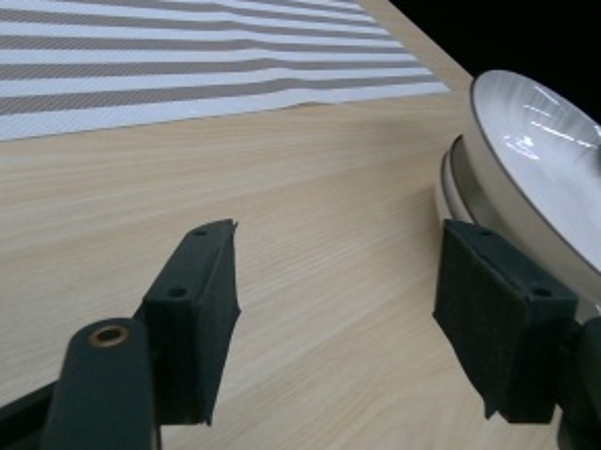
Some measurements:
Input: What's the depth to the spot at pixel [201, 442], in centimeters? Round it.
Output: Roughly 15 cm from the viewpoint.
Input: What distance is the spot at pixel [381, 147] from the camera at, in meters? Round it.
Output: The camera is 0.32 m from the spot at pixel [381, 147].
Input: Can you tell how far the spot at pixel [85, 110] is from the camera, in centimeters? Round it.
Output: That's 21 cm.
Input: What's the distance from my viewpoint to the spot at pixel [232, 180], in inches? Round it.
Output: Around 9 in.
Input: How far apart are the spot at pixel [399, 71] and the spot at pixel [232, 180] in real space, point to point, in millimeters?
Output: Looks like 269 mm.
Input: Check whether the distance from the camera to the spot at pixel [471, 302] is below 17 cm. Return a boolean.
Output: true
